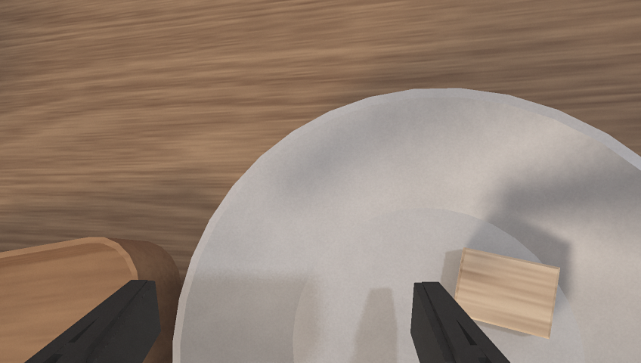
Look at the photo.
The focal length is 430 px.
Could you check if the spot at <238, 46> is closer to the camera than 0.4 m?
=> Yep.
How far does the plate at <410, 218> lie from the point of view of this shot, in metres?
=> Somewhere near 0.149 m.
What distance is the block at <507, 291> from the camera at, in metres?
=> It's about 0.125 m away.
